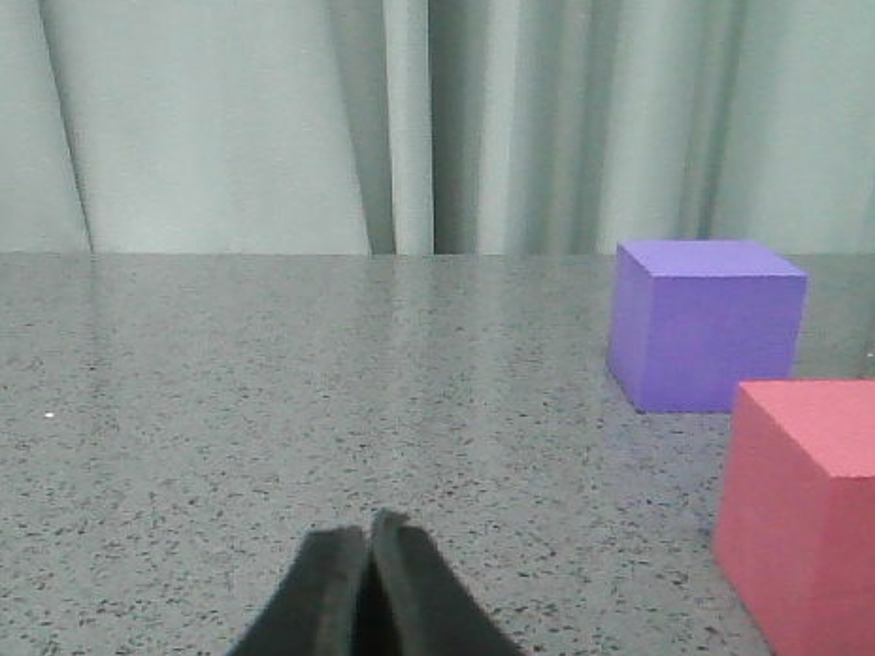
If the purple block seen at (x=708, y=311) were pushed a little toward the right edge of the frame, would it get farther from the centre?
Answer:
Yes
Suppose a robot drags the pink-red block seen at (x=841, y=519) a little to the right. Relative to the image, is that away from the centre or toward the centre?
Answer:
Away from the centre
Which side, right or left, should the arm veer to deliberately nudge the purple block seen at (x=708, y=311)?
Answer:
Right
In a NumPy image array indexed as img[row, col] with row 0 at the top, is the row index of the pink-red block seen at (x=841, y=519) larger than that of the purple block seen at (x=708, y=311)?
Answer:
Yes
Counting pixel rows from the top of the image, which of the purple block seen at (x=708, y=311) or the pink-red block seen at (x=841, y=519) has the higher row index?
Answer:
The pink-red block
